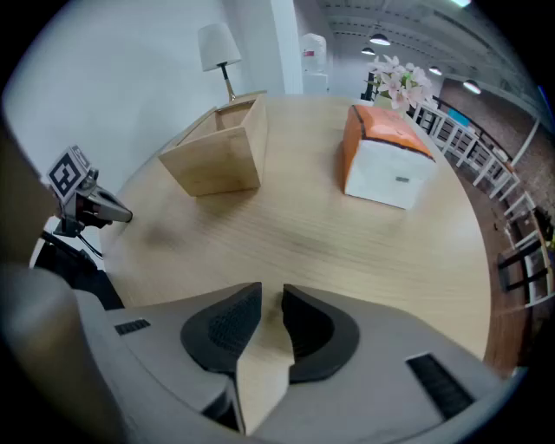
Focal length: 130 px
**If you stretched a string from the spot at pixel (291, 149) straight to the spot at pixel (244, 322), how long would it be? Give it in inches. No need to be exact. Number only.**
9

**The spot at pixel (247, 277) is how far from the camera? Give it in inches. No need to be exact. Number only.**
4

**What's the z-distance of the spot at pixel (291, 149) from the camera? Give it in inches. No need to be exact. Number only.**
8

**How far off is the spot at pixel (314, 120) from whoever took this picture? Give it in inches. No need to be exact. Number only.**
11

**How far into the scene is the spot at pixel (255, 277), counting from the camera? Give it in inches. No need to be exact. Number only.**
4

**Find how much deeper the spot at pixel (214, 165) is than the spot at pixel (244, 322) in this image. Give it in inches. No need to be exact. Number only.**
2

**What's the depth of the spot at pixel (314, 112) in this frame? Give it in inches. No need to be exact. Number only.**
12

